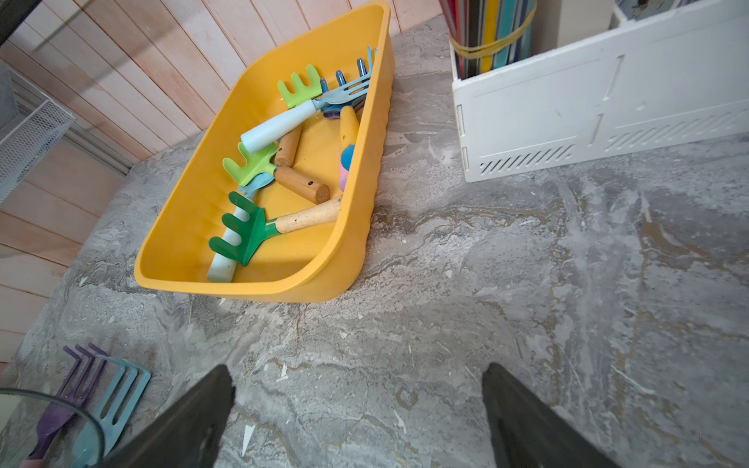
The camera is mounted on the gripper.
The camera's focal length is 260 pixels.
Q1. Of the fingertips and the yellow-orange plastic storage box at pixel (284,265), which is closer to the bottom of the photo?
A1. The fingertips are nearer the bottom of the photo than the yellow-orange plastic storage box at pixel (284,265).

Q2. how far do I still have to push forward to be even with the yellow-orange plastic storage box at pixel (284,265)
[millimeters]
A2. 167 mm from the fingertips.

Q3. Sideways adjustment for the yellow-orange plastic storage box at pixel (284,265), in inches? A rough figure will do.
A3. Something like 3 in to the left.

